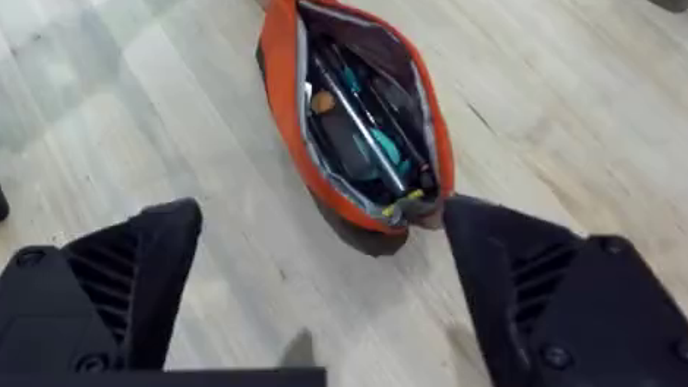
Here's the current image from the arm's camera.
Find the distance between the bag at [353, 113] and the spot at pixel [432, 71].
roughly 10.2 centimetres
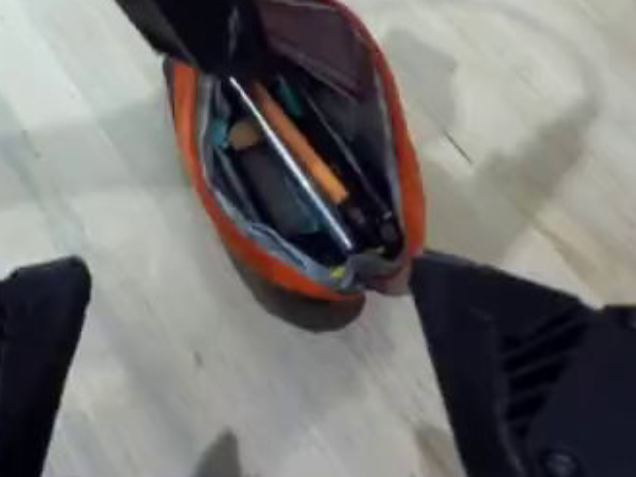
Find the distance between the spot at pixel [408, 95] and the bag at [295, 154].
roughly 10.6 centimetres
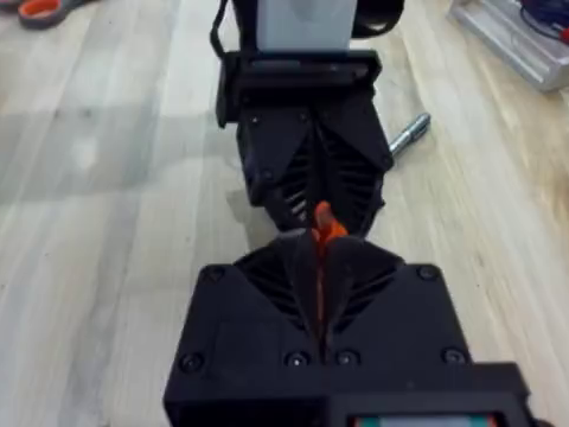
Find the distance between the silvery metal pen at [407, 131] and the spot at pixel [88, 348].
roughly 32.6 centimetres
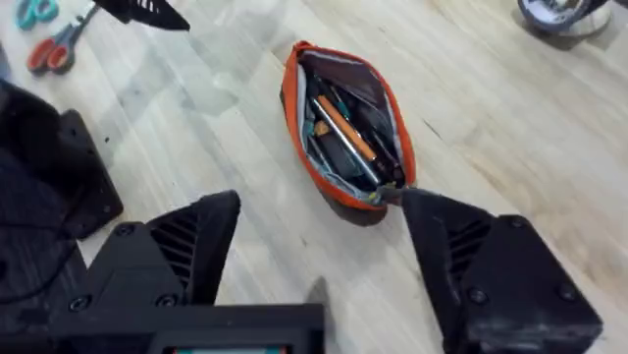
Find the distance between the pens at [345, 128] and the spot at pixel [505, 63].
roughly 23.7 centimetres
